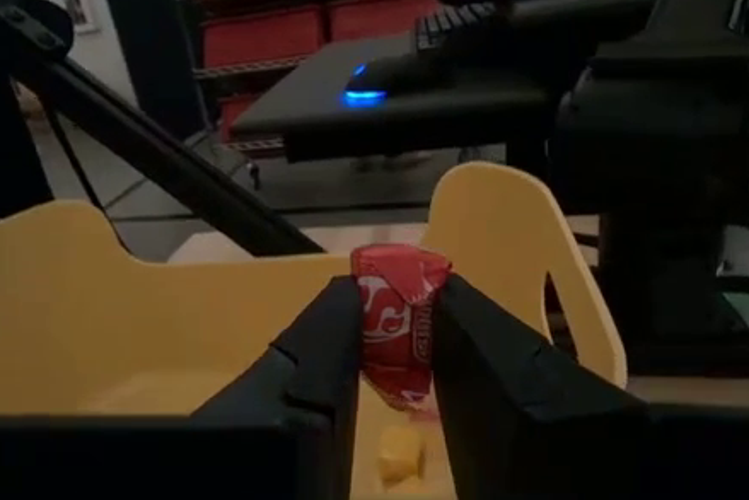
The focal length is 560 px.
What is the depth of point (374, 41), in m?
1.013
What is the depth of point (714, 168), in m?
0.221
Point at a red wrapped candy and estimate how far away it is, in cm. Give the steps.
Pixel: (394, 318)
Edges: (378, 392), (404, 244)
Span in the image = √((404 - 378)² + (392 - 244)²) = 150 px
True span ≈ 2.7 cm
Distance = focal length × true span / span in the image = 560 × 2.7 / 150 = 10.1 cm
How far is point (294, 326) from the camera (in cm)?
8.1
